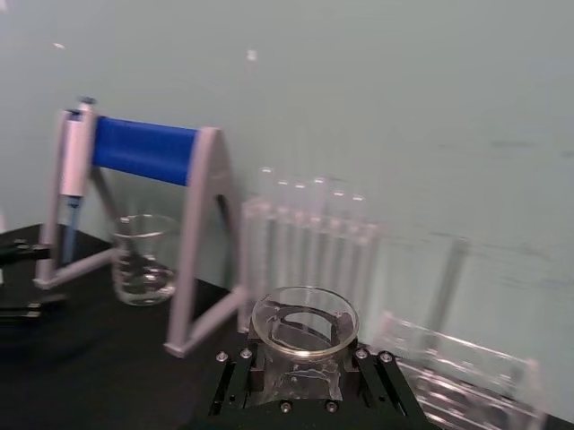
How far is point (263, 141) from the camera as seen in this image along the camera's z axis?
1.551 ft

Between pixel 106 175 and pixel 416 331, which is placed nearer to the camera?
pixel 416 331

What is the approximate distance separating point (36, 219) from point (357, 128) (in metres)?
0.834

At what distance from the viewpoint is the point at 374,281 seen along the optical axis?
1.468 feet

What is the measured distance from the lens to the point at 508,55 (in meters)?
0.314

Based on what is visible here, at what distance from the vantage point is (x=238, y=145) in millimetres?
495

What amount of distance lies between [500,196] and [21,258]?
1.668 ft

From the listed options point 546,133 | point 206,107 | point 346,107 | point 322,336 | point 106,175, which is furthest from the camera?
point 106,175

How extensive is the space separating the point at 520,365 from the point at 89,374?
18.66 inches

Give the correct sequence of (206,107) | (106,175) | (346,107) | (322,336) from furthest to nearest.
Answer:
(106,175) > (206,107) > (346,107) > (322,336)

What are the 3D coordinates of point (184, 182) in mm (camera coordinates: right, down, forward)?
(-120, -39, 421)

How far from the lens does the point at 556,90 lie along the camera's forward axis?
0.998 ft

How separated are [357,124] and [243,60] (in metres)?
0.174

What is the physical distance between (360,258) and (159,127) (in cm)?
30.1

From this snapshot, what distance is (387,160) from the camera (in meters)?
0.395

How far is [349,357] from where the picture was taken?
0.467 feet

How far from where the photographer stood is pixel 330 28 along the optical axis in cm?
38.6

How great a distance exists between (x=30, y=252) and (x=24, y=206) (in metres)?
0.608

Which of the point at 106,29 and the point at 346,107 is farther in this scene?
the point at 106,29

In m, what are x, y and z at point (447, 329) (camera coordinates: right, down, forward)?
(0.193, 0.135, 0.415)

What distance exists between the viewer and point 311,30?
397mm

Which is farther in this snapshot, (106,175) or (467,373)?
(106,175)

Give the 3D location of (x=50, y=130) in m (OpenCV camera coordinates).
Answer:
(-0.479, -0.174, 0.716)
